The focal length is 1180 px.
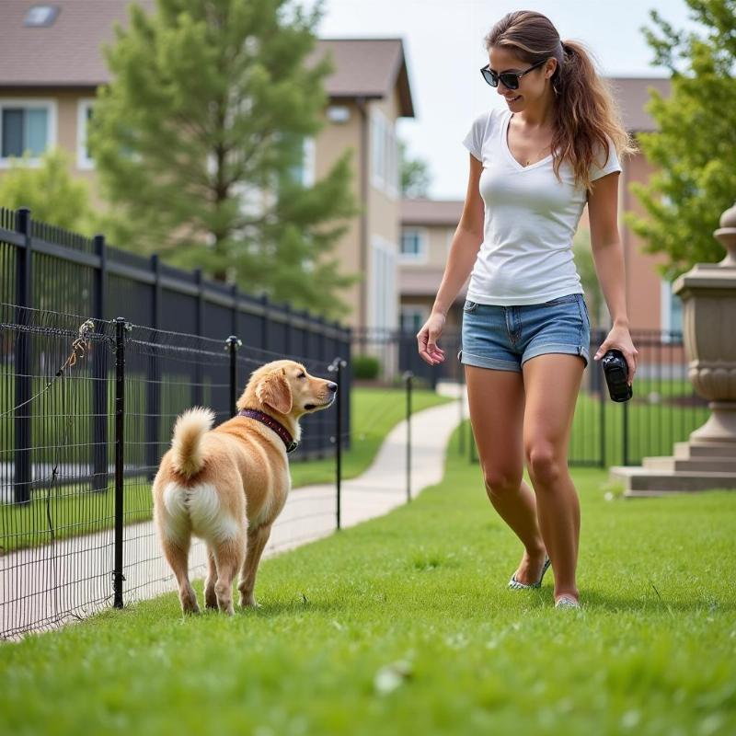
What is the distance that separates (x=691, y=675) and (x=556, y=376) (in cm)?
205

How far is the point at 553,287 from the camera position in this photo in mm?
5254

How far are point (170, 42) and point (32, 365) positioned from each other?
1403 cm

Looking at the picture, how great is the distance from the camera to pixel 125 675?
329cm

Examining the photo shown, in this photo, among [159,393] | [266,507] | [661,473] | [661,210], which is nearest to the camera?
[266,507]

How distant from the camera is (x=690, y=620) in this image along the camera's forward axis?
4477 mm

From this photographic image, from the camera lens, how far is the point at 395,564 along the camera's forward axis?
743 centimetres

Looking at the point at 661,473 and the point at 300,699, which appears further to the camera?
the point at 661,473

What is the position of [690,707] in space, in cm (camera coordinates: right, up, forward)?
(82, -86, 301)

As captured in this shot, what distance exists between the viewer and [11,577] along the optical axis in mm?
6590

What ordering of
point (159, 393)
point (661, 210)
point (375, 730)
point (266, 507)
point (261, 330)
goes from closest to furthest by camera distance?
1. point (375, 730)
2. point (266, 507)
3. point (159, 393)
4. point (261, 330)
5. point (661, 210)

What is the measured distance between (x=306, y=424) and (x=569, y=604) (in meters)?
12.1

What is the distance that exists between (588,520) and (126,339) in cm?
577

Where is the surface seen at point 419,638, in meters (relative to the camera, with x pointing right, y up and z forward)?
(0.17, -0.87, 3.78)

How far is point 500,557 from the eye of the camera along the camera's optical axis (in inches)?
305

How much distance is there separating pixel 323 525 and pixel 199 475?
249 inches

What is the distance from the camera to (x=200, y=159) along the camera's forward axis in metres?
23.8

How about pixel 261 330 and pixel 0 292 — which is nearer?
pixel 0 292

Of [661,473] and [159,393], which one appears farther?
[661,473]

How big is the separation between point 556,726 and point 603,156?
3.19 meters

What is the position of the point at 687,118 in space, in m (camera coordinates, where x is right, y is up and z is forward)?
(5.61, 4.38, 20.75)

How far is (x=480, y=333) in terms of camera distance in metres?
5.43

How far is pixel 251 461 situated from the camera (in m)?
5.81
